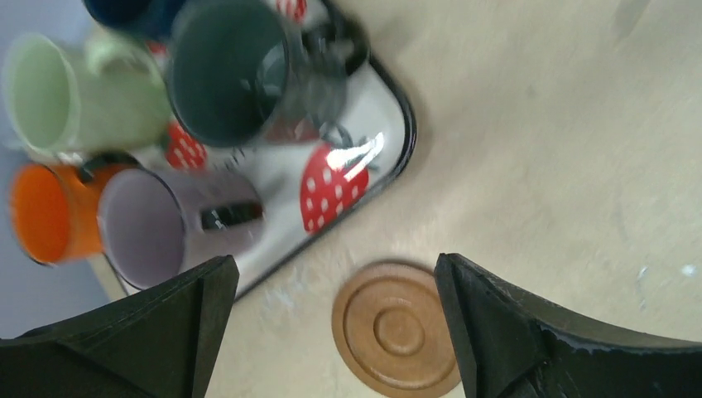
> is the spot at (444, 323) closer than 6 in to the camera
No.
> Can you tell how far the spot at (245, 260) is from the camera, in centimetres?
About 32.4 cm.
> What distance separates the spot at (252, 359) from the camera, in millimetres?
About 342 mm.
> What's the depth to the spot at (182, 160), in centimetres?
About 34.0 cm.
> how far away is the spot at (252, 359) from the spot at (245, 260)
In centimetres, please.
About 10.0 cm.
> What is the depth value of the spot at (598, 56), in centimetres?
About 20.7 cm.
